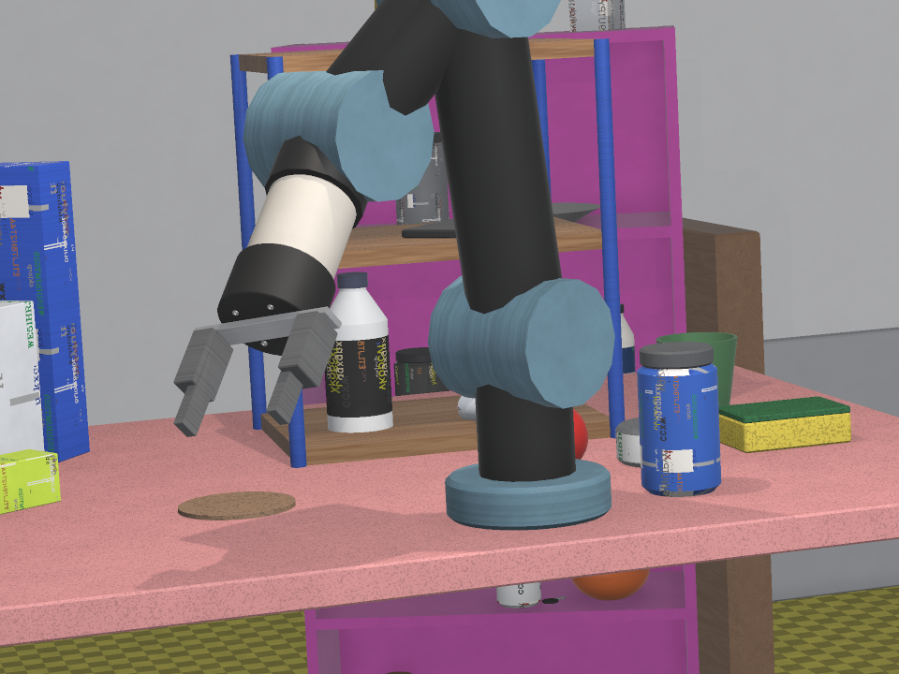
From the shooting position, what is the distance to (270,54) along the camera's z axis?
7.867ft

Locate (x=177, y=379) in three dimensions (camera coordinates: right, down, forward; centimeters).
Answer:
(-20.7, 3.2, 188.1)

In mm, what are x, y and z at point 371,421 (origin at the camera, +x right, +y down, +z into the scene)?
(-76, 82, 2404)

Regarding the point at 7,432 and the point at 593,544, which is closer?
the point at 593,544

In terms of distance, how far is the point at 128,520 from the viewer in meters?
2.12

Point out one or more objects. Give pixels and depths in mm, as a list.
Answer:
- coaster (236, 505): 2137 mm
- bottle (359, 361): 2394 mm

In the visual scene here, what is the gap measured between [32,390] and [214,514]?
342 millimetres

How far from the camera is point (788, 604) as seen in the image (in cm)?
524.9

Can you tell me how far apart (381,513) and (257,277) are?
313 mm

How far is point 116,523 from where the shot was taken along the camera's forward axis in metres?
2.11

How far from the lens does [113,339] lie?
590.7cm

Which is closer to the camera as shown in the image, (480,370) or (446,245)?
(480,370)

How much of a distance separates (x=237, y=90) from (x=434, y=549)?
722mm

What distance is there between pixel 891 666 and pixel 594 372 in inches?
113.11

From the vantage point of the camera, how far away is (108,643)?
5.21m

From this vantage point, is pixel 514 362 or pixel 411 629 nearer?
pixel 514 362

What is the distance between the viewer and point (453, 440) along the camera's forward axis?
2.36m

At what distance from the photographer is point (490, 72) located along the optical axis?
1954mm
